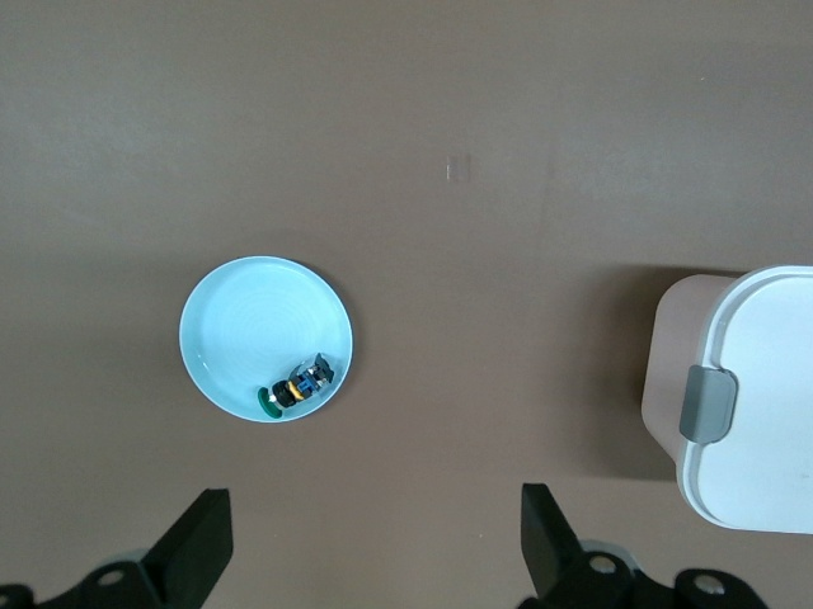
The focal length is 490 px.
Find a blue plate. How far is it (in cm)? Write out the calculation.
Pixel: (240, 319)
Edges: (204, 277), (328, 401)
Apparent span = sqrt((328 - 204)^2 + (401 - 277)^2) = 175 px
Physical span: about 18.7 cm
Distance = focal length * physical span / apparent span = 490 * 18.7 / 175 = 52.4 cm
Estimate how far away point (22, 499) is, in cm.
58.1
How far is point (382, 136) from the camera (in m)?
0.50
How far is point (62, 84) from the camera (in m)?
0.49
